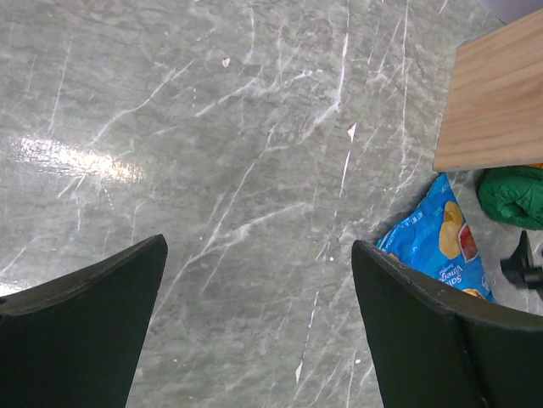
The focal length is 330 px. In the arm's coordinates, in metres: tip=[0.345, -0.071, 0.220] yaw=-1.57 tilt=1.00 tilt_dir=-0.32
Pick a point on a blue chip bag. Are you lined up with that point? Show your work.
Blue chip bag: pixel (433, 241)
Where the gripper would land if it went straight down: (177, 231)
Offset right in the picture ≈ 0.314 m
Offset up in the picture ≈ -0.014 m
Picture right, in the arm's axes = (cos(yaw), sin(yaw)) = (cos(-1.57), sin(-1.57)) = (0.001, -1.000)
Picture up, in the arm's axes = (-sin(yaw), cos(yaw)) = (1.000, 0.001)
Move = offset right * picture right + offset up * picture up = 0.314 * (0.001, -1.000) + (-0.014) * (1.000, 0.001) = (-0.014, -0.314) m
New position = tip + move = (0.345, -0.071) + (-0.014, -0.314) = (0.331, -0.385) m
Distance to move = sqrt((-0.014)^2 + (-0.314)^2) = 0.314 m
Lined up (within 0.02 m)? 0.314 >= 0.02, so no
